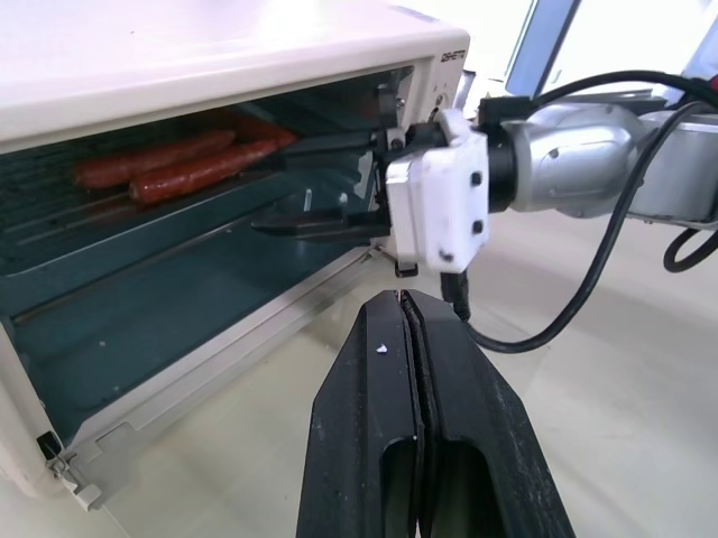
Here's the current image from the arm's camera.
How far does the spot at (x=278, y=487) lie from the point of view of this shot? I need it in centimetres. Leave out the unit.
22.6
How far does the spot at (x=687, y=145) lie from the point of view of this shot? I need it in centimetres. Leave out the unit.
21.2
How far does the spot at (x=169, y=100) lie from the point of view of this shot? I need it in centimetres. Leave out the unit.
14.0
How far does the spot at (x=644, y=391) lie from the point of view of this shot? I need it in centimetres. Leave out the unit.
32.5
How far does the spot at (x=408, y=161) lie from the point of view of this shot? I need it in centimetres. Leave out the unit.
18.1
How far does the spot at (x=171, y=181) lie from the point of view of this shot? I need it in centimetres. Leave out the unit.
23.8
